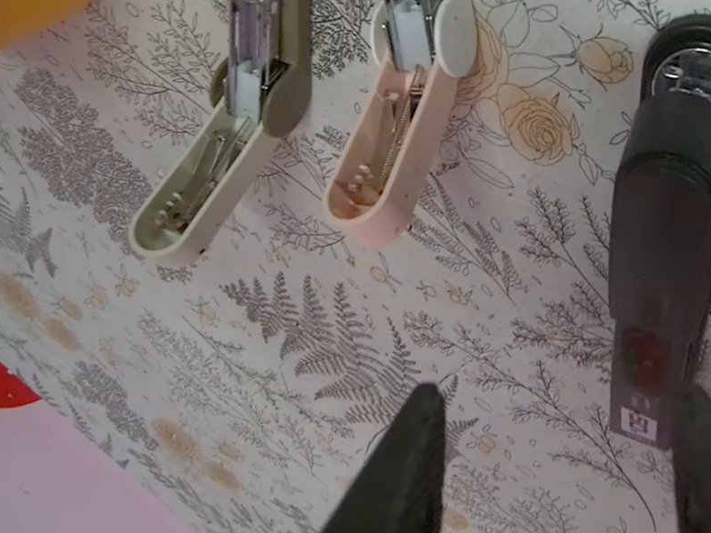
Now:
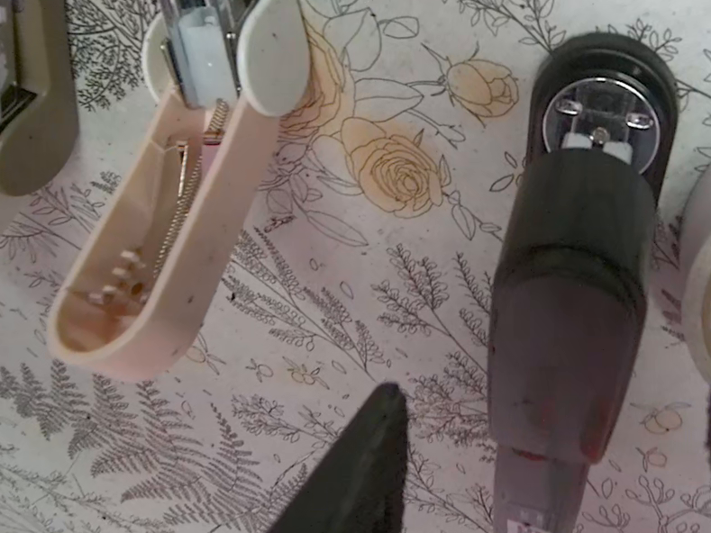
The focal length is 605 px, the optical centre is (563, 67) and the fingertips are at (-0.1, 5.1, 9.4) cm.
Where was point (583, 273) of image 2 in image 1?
[678, 170]
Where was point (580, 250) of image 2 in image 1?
[677, 157]
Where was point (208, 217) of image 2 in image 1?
[415, 143]
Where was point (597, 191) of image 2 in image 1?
[690, 117]
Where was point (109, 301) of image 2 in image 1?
[358, 191]
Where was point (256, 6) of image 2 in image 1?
out of view
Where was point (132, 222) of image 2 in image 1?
[365, 146]
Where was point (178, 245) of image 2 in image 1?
[399, 159]
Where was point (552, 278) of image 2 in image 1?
[656, 174]
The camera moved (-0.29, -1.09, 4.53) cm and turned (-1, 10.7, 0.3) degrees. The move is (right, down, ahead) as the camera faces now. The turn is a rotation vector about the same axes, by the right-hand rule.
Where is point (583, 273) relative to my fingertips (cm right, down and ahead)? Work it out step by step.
Match in image 1: (678, 170)
Lens distortion: small
Without the rotation = (678, 170) rotated by (1, -10.7, -0.3) degrees = (564, 157)
Shift in y = 157 - 273 = -116 px
Pixels from centre = 157 - 67 = 90 px
Depth = (focal length * move down - pixels from centre * move ahead) / shift = (605 * (-1.09) - 90 * 4.53) / (-116) = (-659.45 - 407.7) / (-116) = -1067.15 / (-116) = 9.2 cm
Right of the camera ~ 0.3 cm
Down from the camera ~ 2.9 cm
Offset = (right, down, depth) - fingertips = (0.3, 2.9, 9.2) - (-0.1, 5.1, 9.4) = (0.4, -2.2, -0.2) cm
Is that point where the fingertips would close? no
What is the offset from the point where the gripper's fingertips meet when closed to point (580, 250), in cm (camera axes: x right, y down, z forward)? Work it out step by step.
Match in image 1: (677, 157)
Lens distortion: small
Without the rotation = (677, 157) rotated by (1, -10.7, -0.3) degrees = (563, 144)
Shift in y = 144 - 250 = -106 px
Pixels from centre = 144 - 67 = 77 px
Depth = (focal length * move down - pixels from centre * move ahead) / shift = (605 * (-1.09) - 77 * 4.53) / (-106) = (-659.45 - 348.81) / (-106) = -1008.26 / (-106) = 9.5 cm
Right of the camera ~ 0.3 cm
Down from the camera ~ 2.7 cm
Offset = (right, down, depth) - fingertips = (0.3, 2.7, 9.5) - (-0.1, 5.1, 9.4) = (0.4, -2.4, 0.1) cm
Is that point where the fingertips would close? no
